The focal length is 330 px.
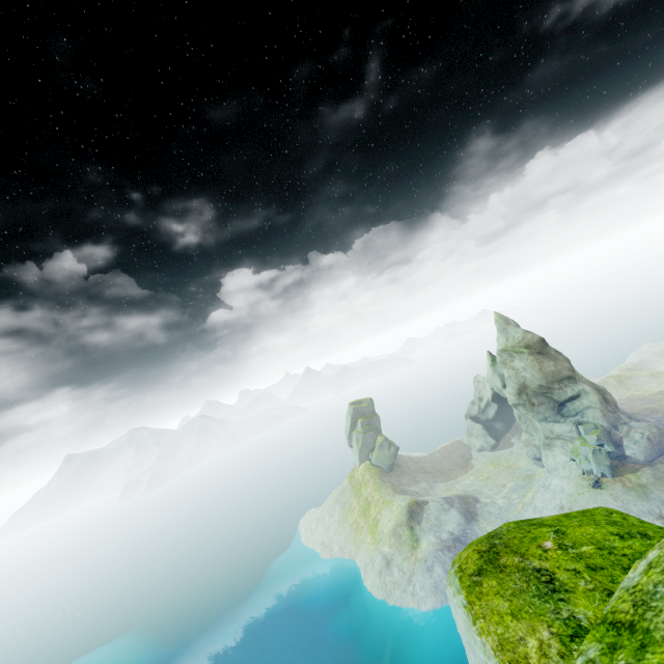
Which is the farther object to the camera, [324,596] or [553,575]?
[324,596]

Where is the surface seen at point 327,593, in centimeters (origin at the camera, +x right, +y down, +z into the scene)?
(-90, 5065, 6419)

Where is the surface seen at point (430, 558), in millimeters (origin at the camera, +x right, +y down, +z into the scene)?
(15301, 35378, 51812)

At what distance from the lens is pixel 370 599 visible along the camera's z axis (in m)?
55.0

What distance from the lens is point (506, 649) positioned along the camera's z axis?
1.66 meters

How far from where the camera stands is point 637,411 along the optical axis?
225 ft

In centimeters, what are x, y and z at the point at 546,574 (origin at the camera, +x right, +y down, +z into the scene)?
(122, 138, 190)

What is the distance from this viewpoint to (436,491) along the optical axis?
7144cm

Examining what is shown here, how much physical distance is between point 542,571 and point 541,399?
234ft

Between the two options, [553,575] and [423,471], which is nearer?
[553,575]

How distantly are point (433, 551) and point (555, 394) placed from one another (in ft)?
115

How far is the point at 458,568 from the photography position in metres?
2.35

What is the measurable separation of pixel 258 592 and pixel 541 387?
73928 millimetres

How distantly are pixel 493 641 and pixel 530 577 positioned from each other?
0.41 m

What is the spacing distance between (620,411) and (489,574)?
75.5m

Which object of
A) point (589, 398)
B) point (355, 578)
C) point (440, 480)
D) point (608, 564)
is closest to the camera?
point (608, 564)

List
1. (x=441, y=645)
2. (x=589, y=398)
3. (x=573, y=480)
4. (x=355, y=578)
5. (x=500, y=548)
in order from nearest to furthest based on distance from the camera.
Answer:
(x=500, y=548) < (x=441, y=645) < (x=573, y=480) < (x=589, y=398) < (x=355, y=578)

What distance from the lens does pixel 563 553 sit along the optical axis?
197 cm

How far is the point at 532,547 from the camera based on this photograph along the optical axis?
83.1 inches

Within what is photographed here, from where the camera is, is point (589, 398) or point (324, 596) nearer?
point (589, 398)

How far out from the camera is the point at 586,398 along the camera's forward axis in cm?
5850

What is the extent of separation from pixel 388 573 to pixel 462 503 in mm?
17931

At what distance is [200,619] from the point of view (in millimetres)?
79062
